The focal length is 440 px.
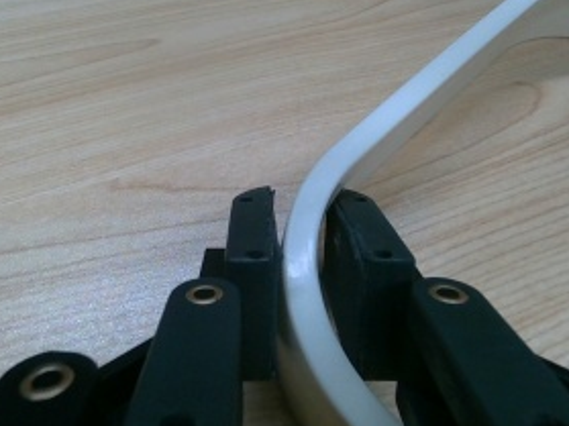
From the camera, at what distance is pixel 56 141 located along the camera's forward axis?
0.420 feet

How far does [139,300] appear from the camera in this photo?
0.11 m

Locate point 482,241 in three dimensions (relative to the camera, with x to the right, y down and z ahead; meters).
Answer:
(0.052, 0.008, 0.121)

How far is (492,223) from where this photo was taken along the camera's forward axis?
0.408 feet

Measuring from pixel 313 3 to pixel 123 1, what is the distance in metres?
0.07

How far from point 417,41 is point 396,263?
0.375ft

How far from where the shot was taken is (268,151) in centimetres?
13.1

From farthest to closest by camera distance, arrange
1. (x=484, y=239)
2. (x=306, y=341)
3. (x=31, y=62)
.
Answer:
(x=31, y=62)
(x=484, y=239)
(x=306, y=341)

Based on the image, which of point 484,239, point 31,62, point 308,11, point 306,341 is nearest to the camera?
point 306,341

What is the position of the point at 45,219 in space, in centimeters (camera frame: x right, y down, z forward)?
(-6.4, 0.2, 11.5)

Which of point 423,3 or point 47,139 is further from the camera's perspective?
point 423,3

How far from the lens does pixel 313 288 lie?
8.1cm

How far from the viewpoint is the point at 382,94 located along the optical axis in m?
0.15

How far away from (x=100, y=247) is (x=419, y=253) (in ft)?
0.27

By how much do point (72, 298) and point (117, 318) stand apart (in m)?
0.01

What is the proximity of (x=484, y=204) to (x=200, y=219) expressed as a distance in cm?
7.9

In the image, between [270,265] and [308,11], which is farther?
[308,11]

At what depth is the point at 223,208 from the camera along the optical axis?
12.1 cm

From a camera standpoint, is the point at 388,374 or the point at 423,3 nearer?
the point at 388,374

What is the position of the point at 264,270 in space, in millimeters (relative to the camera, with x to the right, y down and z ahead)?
(-4, 10, 76)

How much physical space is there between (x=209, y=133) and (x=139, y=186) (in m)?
0.03

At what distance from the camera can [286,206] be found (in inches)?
4.55

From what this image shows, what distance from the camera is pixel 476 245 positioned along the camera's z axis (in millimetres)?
120
